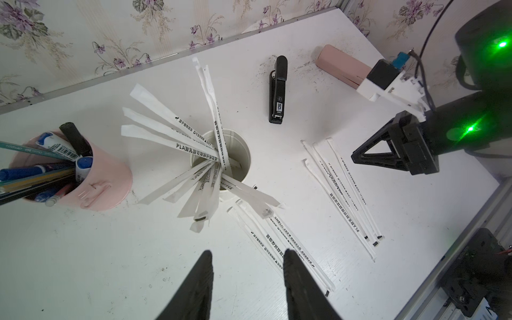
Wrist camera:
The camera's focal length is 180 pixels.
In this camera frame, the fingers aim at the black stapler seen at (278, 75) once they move up.
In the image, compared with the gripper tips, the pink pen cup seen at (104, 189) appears higher.
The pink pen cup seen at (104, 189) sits 28 cm from the gripper's fingertips.
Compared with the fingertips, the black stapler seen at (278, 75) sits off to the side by 6 cm right.
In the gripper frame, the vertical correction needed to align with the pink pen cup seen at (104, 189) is 7 cm down.
